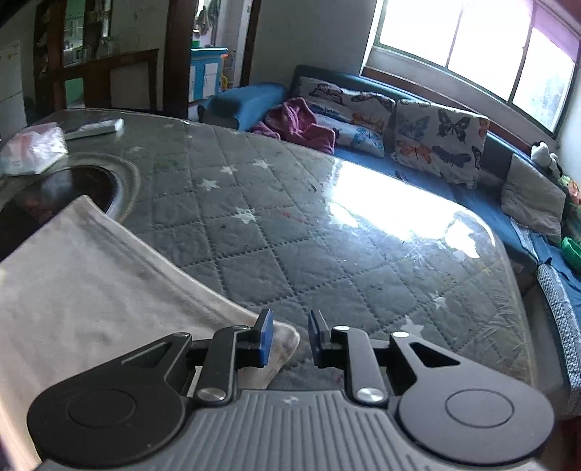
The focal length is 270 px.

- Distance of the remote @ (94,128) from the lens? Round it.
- ~37 centimetres
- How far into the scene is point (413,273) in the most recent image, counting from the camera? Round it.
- ~25 centimetres
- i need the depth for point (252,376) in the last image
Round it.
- ~15 centimetres
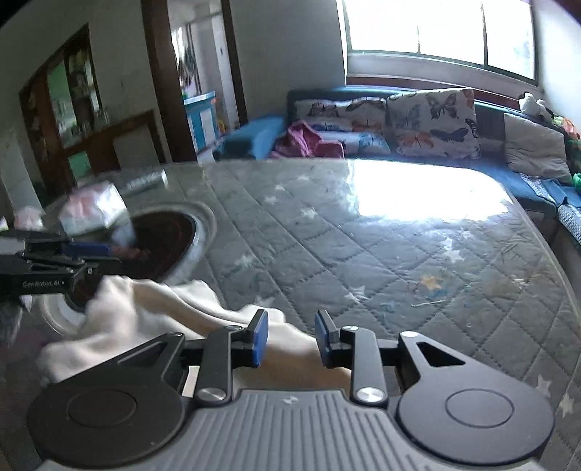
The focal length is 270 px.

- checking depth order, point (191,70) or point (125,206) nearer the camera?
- point (125,206)
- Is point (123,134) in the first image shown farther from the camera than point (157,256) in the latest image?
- yes
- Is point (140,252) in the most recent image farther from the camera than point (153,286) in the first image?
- yes
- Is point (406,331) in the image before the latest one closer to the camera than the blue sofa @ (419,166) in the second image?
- yes
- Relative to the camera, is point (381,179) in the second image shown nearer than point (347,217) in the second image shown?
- no
